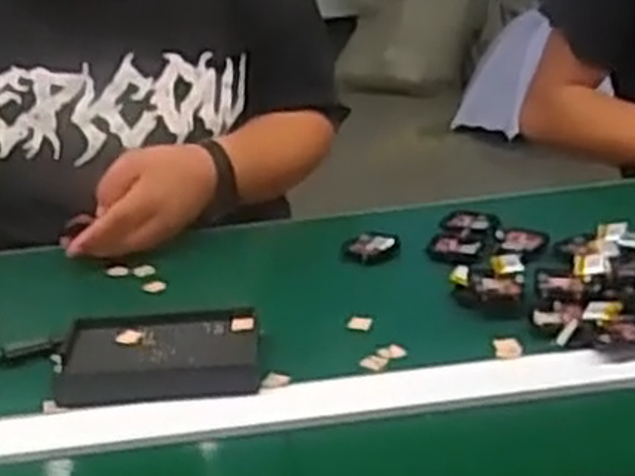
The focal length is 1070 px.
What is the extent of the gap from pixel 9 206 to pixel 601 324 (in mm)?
582

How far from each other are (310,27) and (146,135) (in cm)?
20.6

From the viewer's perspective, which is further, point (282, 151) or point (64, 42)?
point (282, 151)

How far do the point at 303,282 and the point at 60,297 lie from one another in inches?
7.75

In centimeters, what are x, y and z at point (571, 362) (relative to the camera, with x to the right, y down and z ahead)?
(16.8, 8.3, 72.6)

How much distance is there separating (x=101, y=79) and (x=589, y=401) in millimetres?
537

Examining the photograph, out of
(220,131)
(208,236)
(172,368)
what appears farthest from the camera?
(220,131)

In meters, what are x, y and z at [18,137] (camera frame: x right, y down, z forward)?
(-0.286, -0.097, 1.008)

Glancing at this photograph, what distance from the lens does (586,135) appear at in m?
1.300

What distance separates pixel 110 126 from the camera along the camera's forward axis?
1.010 metres

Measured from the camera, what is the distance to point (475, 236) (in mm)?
902

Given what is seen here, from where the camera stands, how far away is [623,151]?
1299 mm

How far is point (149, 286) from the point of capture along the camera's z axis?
0.874 meters

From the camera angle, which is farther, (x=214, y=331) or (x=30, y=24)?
(x=30, y=24)

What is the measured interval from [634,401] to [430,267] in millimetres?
200

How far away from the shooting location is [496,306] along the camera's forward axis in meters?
0.790

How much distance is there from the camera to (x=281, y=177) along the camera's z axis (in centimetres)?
116.5

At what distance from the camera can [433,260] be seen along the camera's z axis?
87.3cm

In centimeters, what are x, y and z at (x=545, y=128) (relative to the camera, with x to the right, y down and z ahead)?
(27.6, -13.4, 133.3)

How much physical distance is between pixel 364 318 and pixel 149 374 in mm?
169

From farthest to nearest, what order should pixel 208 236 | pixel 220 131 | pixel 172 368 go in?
pixel 220 131 → pixel 208 236 → pixel 172 368

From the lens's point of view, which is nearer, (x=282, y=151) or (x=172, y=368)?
(x=172, y=368)

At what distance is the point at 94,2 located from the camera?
3.194 feet
